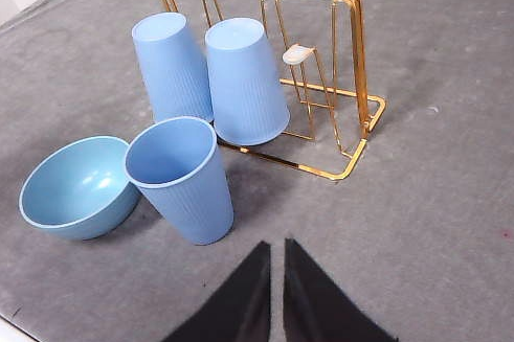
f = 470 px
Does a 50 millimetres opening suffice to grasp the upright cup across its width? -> no
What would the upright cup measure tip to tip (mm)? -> around 121 millimetres
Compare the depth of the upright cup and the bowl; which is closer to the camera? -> the upright cup
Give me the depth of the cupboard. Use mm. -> around 428 millimetres
